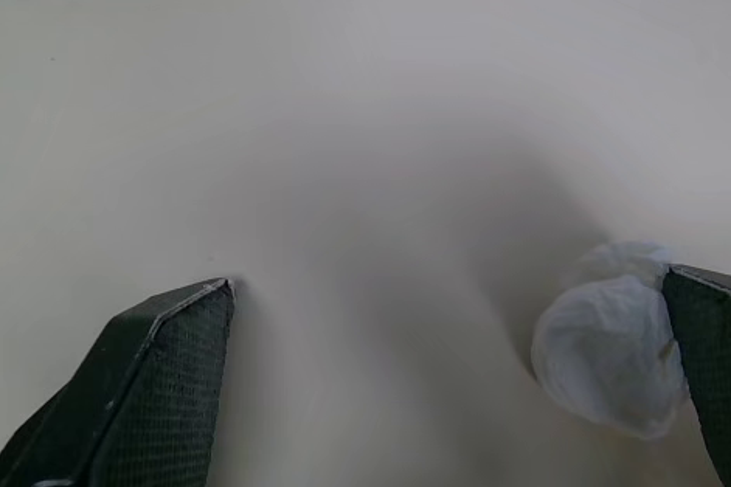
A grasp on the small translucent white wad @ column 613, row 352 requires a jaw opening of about 23 millimeters.
